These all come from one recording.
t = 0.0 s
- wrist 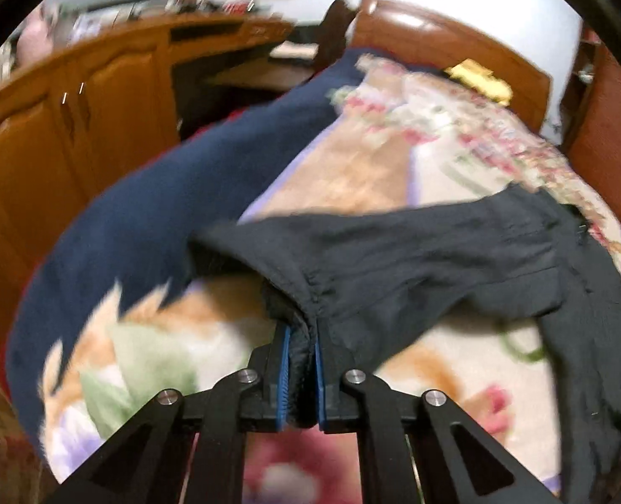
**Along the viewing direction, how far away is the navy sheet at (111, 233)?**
6.3 inches

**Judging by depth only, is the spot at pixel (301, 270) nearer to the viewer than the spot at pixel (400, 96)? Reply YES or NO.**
YES

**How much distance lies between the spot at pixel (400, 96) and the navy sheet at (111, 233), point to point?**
31.4 inches

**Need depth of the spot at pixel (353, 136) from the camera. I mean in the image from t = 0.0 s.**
13.9 inches

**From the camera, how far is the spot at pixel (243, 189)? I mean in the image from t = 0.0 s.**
9.4 inches

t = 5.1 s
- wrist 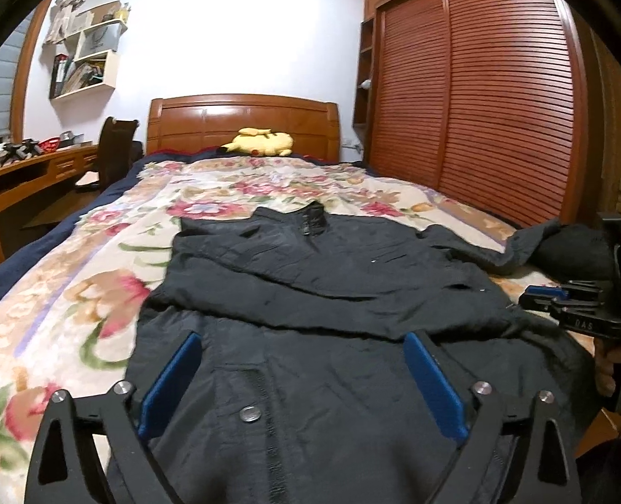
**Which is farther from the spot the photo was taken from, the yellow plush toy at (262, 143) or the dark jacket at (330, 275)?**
The yellow plush toy

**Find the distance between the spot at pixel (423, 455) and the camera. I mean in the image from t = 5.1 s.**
4.6 inches

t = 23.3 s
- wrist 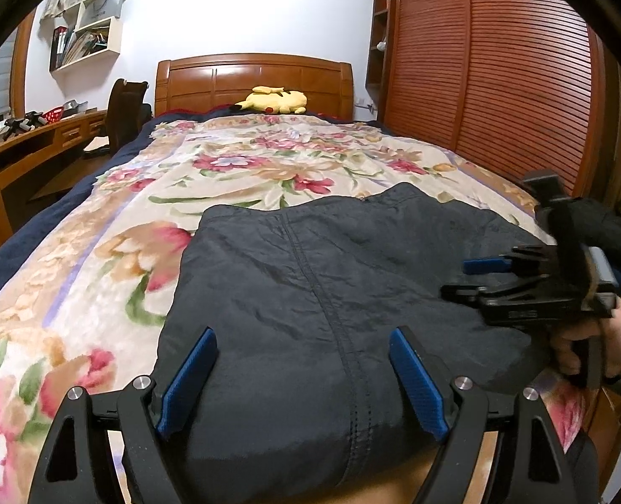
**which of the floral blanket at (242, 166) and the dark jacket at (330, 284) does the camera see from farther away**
The floral blanket

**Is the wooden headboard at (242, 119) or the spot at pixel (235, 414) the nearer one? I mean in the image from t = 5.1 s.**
The spot at pixel (235, 414)

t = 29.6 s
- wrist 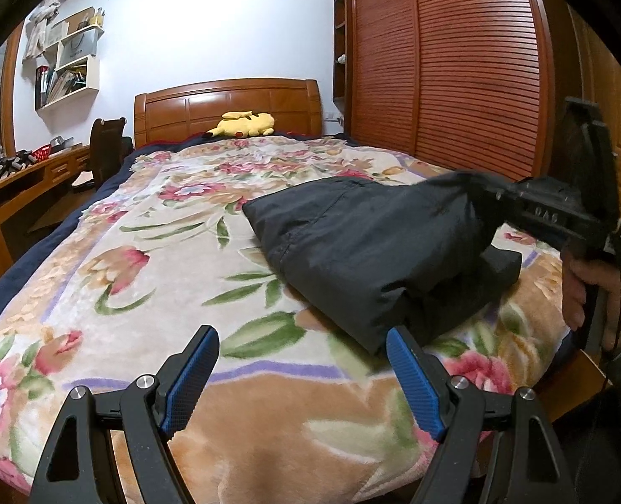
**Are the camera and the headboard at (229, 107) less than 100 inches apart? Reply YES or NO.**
YES

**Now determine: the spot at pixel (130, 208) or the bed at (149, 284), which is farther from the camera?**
The spot at pixel (130, 208)

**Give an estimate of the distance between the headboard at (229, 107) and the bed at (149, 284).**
64.7 inches

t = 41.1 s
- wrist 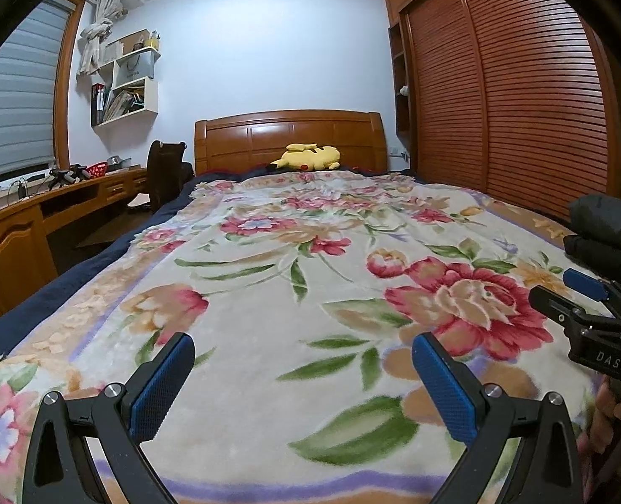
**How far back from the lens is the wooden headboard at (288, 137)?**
64.3 inches

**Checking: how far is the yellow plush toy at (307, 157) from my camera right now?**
60.2 inches

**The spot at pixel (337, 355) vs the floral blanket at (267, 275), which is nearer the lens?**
The spot at pixel (337, 355)

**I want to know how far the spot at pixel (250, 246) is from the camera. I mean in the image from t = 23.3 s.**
8.2 inches

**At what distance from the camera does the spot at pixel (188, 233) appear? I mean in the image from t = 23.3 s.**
11.9 inches

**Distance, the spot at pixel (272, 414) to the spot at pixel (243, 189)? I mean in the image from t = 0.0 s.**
8.4 inches

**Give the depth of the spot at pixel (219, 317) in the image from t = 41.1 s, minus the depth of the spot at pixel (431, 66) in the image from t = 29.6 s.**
-22.8 inches

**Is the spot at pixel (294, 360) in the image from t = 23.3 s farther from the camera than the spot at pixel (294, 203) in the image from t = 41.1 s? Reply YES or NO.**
NO

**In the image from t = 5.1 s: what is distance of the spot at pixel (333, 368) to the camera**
8.4 inches

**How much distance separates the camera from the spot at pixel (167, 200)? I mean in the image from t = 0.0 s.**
7.8 inches

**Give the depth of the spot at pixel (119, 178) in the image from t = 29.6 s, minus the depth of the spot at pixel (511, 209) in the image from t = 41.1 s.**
10.9 inches

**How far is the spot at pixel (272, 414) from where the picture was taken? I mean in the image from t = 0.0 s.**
2.4 inches

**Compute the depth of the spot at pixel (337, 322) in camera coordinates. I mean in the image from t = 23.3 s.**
5.5 inches

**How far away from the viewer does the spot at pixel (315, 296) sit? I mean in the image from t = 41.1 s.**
13.2 inches

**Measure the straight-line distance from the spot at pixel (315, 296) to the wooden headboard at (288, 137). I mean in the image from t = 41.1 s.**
61.0 inches

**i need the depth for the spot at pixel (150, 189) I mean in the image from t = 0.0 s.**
7.9 inches

